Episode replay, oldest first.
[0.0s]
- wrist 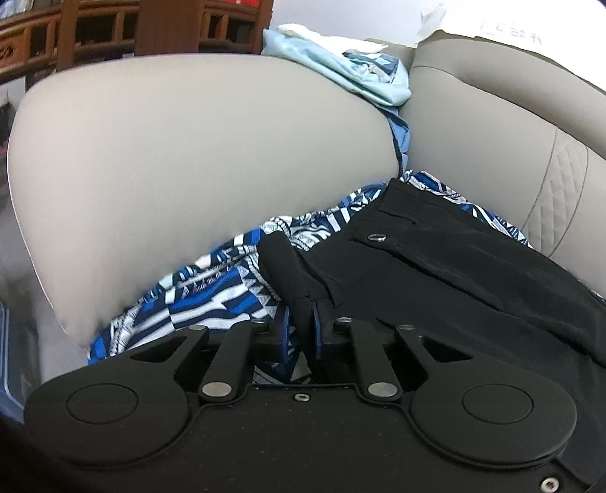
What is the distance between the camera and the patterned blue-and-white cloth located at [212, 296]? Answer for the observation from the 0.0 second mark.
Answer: ~0.200 m
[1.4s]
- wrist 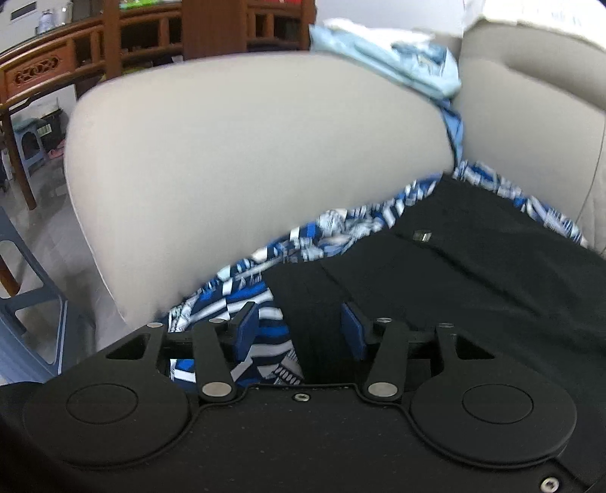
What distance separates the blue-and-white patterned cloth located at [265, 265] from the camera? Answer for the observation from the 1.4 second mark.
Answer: ~0.232 m
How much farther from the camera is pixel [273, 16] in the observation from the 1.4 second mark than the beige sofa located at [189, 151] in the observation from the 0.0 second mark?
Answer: 0.614 m
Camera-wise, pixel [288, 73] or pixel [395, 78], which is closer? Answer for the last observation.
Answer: pixel [288, 73]
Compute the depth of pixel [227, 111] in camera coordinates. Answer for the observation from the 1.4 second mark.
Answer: ~0.234 m
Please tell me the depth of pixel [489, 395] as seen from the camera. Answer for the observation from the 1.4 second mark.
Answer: ~0.050 m
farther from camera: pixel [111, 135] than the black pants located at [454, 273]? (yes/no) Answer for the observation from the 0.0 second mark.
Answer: no
